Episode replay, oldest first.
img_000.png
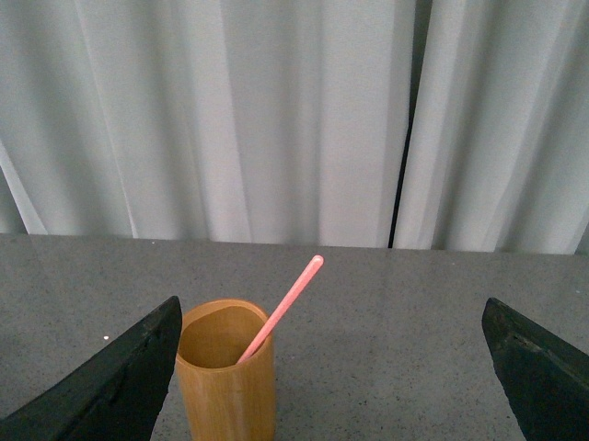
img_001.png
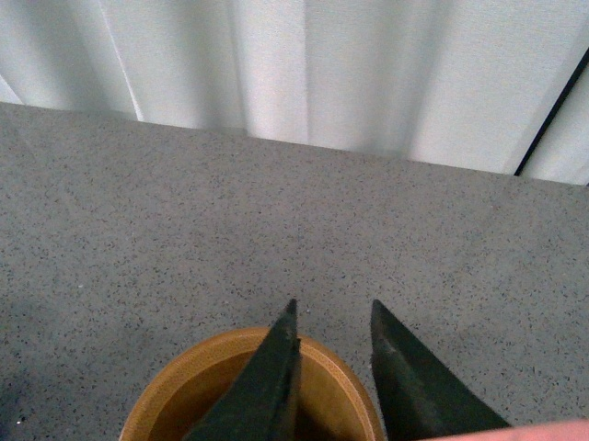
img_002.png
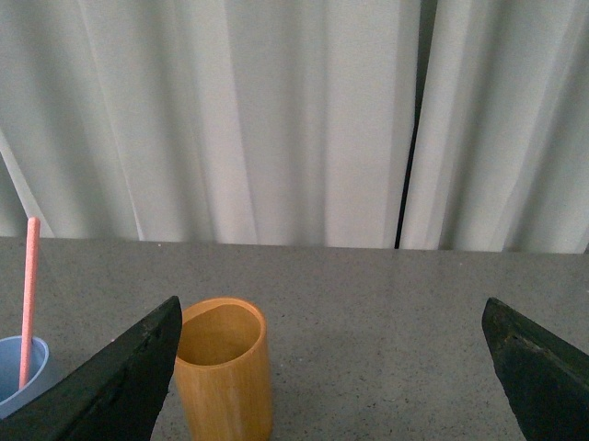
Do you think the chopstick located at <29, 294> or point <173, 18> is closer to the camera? the chopstick located at <29, 294>
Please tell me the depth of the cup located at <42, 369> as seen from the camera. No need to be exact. 298mm
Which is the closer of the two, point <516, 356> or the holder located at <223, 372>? point <516, 356>
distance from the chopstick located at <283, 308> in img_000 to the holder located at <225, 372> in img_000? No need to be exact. 61mm
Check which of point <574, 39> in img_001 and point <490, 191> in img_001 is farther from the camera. point <490, 191> in img_001
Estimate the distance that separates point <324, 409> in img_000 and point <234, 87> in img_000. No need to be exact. 418mm
